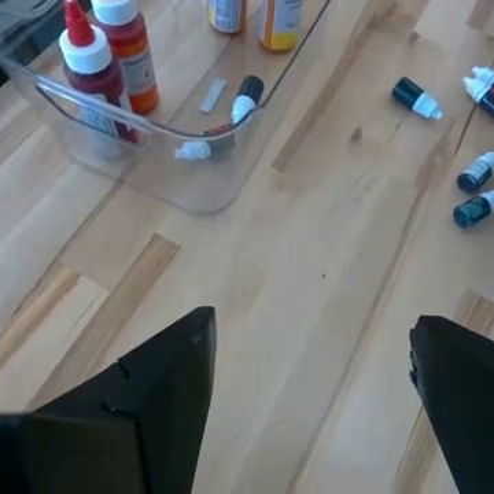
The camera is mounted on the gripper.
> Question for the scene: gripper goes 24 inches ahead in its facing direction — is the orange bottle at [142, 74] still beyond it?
nope
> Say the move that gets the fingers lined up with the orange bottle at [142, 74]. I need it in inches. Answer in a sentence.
The gripper is lined up with the orange bottle at [142, 74] once it moves 4.4 inches left and 2.6 inches up.
